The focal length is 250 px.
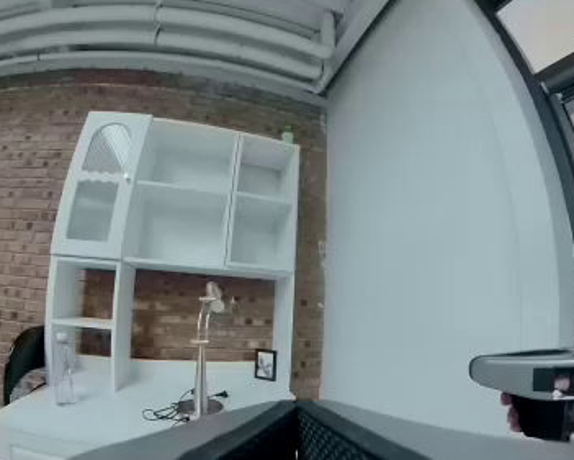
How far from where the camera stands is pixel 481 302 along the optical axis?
56.4 cm

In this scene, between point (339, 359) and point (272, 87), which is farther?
point (272, 87)

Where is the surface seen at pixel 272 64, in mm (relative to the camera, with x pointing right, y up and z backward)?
(-87, 1000, -1391)

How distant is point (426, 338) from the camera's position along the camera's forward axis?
0.71 metres

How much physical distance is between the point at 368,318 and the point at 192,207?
38.31 inches

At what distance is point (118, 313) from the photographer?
78.5 centimetres

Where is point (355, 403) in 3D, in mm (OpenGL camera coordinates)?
(321, -786, -936)

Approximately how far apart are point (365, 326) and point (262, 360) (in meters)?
0.52

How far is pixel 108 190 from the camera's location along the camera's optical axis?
0.87 m

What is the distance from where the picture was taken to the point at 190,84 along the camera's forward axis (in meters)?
1.49

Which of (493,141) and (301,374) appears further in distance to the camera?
(301,374)

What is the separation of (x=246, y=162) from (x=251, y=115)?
440mm

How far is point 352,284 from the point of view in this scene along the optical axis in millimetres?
1166

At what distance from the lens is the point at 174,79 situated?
4.794 ft

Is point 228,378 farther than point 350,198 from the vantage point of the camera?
No

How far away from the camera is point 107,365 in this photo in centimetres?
85.3

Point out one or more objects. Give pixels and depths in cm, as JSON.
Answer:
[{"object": "lamp", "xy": [201, 352], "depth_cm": 68.3}]

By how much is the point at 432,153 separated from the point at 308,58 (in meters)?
1.05
